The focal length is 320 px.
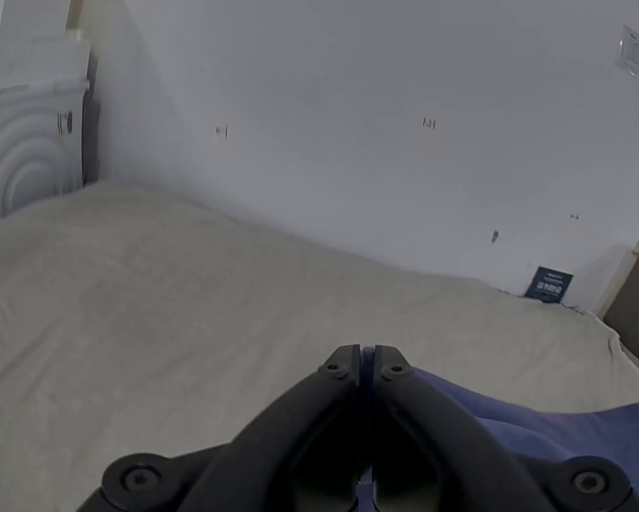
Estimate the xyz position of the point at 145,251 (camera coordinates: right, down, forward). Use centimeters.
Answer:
(-45.4, 0.2, 77.2)

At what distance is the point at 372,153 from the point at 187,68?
0.700 meters

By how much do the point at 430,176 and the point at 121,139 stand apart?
118.6cm

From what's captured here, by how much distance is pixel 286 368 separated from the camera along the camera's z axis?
591 millimetres

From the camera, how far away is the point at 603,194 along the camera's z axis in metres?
0.798

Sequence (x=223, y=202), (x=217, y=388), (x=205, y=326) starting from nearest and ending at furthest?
(x=217, y=388)
(x=205, y=326)
(x=223, y=202)

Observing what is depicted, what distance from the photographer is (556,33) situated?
24.09 inches

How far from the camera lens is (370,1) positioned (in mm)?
713

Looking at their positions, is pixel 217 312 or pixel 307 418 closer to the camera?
pixel 307 418

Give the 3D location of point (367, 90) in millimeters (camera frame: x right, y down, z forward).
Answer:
(131, -479, 842)

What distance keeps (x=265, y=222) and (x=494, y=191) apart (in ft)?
2.544

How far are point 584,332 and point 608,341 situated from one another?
3.72 inches

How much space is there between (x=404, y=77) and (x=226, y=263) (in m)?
0.721

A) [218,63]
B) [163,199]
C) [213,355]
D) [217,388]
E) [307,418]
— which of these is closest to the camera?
[307,418]

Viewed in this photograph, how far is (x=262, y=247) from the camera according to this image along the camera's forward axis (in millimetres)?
943

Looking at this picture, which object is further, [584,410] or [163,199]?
[163,199]

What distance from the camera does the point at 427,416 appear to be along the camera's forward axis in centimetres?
7.2

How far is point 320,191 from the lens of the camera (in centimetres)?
101.7

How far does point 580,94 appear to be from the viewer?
67.6cm

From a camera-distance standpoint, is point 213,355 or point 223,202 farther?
point 223,202

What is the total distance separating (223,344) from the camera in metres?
0.605

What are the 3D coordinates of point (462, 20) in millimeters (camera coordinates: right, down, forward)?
(391, -667, 678)

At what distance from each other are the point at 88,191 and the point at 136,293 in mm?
550
